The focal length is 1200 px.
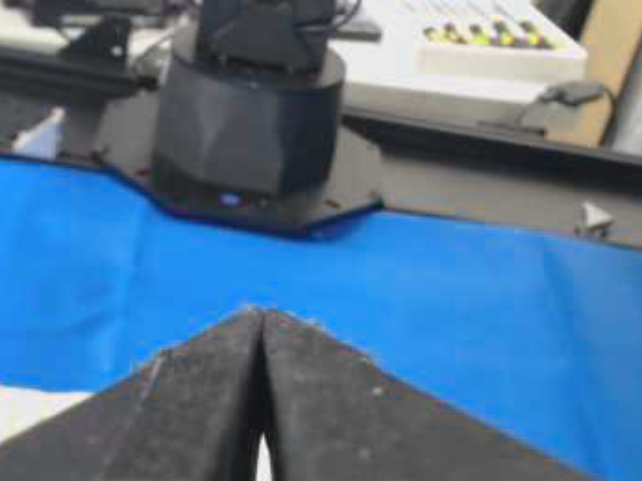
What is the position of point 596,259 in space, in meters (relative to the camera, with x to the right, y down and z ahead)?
(0.186, 0.013, 0.823)

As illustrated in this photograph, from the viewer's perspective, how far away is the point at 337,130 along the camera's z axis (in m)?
0.815

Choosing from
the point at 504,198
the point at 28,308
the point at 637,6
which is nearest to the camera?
the point at 28,308

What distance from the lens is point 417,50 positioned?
1.135 m

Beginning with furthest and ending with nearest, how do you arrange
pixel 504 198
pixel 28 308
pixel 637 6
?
pixel 637 6 → pixel 504 198 → pixel 28 308

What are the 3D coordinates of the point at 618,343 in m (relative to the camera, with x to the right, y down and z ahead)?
(0.180, 0.062, 0.731)

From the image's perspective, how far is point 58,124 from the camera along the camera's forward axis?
2.854ft

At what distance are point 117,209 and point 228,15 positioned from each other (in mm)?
148

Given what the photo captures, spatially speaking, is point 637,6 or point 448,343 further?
point 637,6

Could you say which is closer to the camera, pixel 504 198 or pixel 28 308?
pixel 28 308

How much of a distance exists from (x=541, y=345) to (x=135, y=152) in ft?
0.992

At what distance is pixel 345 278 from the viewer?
2.466 feet

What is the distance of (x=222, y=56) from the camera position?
749 mm

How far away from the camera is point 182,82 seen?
0.765 metres

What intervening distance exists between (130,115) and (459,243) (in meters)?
0.253

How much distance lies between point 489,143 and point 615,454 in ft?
1.221

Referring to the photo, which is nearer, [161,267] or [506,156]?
[161,267]

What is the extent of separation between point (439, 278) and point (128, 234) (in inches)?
7.84

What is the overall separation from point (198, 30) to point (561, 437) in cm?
32.6

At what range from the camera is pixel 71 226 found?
0.754 metres

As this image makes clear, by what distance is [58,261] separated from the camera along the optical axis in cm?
71.4

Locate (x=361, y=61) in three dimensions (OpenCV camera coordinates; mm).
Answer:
(37, -164, 1118)

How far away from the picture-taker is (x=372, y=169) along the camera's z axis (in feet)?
2.825
